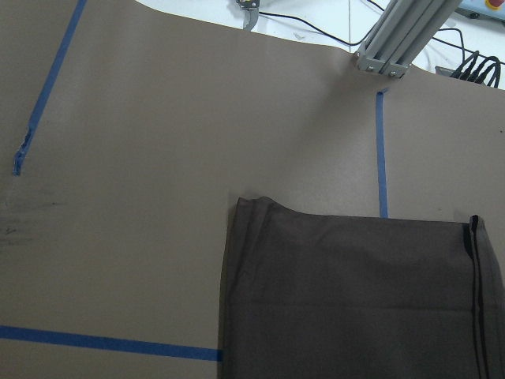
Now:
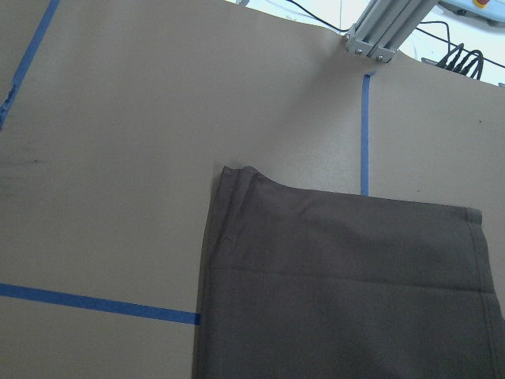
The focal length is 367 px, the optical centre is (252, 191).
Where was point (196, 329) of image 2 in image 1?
[219, 366]
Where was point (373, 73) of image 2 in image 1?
[386, 90]
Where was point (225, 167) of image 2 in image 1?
[240, 199]
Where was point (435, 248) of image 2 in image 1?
[460, 269]
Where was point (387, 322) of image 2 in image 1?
[414, 350]
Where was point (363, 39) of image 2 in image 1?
[374, 57]
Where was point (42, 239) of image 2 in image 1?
[63, 282]
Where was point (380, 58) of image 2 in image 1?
[393, 73]
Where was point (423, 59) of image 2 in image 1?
[437, 68]
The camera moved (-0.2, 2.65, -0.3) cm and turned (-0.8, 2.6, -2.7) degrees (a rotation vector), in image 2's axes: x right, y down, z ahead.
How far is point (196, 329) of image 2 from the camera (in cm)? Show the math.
Same point in image 1: (219, 366)
Lens distortion: small
Without the rotation = (219, 366) rotated by (0.8, -2.6, 2.7) degrees = (194, 359)
Shift in y = 359 - 329 = 30 px
Pixels from centre = 359 - 191 = 168 px
Depth = (focal length · move down - pixels from centre · move ahead) / shift = (367 · 2.65 - 168 · (-0.3)) / 30 = (972.55 - (-50.4)) / 30 = 1022.95 / 30 = 34.1 cm
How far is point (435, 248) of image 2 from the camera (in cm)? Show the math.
Same point in image 1: (460, 269)
Lens distortion: small
Without the rotation = (460, 269) rotated by (0.8, -2.6, 2.7) degrees = (434, 271)
Shift in y = 271 - 248 = 23 px
Pixels from centre = 271 - 191 = 80 px
Depth = (focal length · move down - pixels from centre · move ahead) / shift = (367 · 2.65 - 80 · (-0.3)) / 23 = (972.55 - (-24)) / 23 = 996.55 / 23 = 43.3 cm
